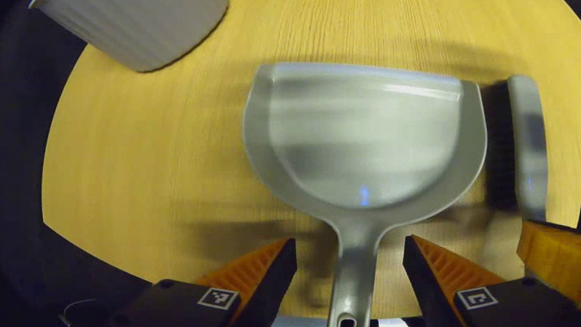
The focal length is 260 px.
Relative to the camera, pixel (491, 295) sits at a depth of 2 inches.
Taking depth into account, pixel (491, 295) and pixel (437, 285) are 1 inch apart.
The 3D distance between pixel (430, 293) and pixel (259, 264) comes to 3 inches.
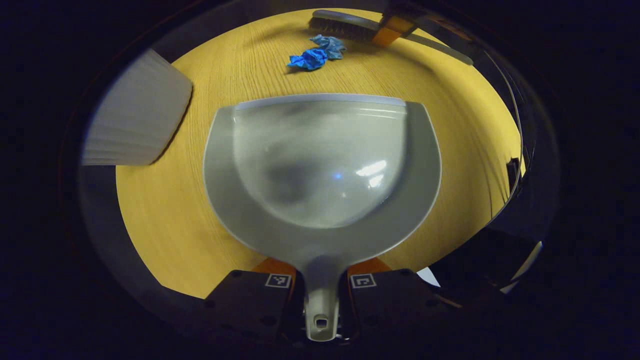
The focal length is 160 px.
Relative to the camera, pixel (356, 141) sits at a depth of 5 inches.
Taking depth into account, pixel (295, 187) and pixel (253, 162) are 2 inches apart.
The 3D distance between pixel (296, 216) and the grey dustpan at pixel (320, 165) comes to 2 inches.
